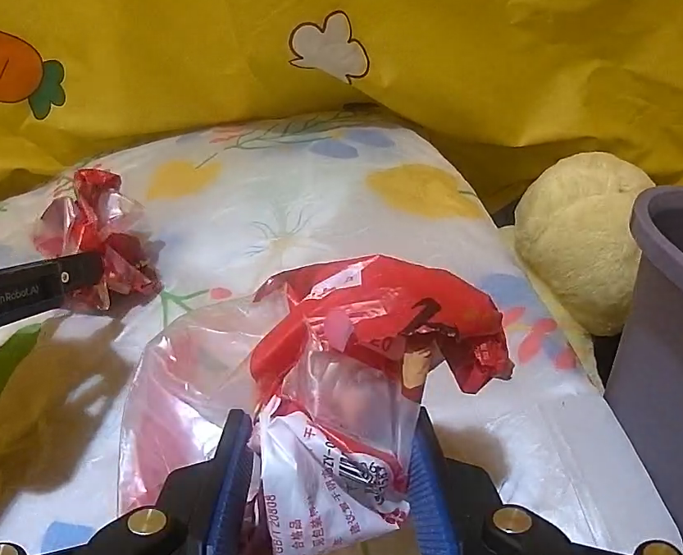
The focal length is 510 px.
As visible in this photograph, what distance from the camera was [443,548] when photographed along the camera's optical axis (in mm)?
73

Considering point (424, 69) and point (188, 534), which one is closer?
point (188, 534)

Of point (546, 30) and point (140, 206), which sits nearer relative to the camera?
point (140, 206)

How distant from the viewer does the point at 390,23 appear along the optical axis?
0.362 meters

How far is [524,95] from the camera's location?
42.2 centimetres

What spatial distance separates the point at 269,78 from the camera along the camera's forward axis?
37.4 centimetres

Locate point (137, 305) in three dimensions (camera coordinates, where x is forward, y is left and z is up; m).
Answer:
(0.274, 0.117, -0.015)

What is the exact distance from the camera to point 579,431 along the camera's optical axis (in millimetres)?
171

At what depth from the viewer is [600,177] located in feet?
1.083

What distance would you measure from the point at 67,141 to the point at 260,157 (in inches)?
9.35

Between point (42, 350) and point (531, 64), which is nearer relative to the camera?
point (42, 350)

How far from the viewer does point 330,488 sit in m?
0.099

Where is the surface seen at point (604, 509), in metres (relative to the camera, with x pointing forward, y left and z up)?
(0.144, -0.092, -0.078)

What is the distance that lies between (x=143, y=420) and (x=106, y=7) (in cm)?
35.8

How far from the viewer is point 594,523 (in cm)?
14.2

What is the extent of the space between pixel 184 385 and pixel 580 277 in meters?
0.292

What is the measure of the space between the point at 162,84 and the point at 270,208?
7.03 inches

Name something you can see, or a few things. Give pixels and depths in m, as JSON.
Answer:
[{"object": "cream plush ball", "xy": [576, 236], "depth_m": 0.326}]
